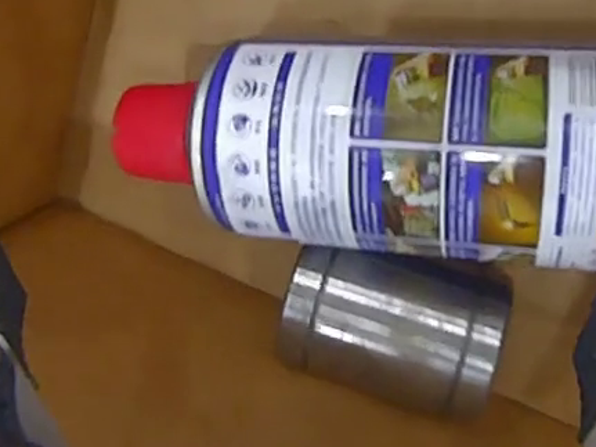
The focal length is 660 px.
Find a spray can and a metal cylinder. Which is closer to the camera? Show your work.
Spray can: at (356, 146), depth ≈ 17.6 cm
Metal cylinder: at (404, 328), depth ≈ 20.8 cm
Compare the depths: 17.6 < 20.8
Answer: spray can
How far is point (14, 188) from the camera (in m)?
0.248
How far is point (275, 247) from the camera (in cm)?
26.4
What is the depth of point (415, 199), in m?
0.176
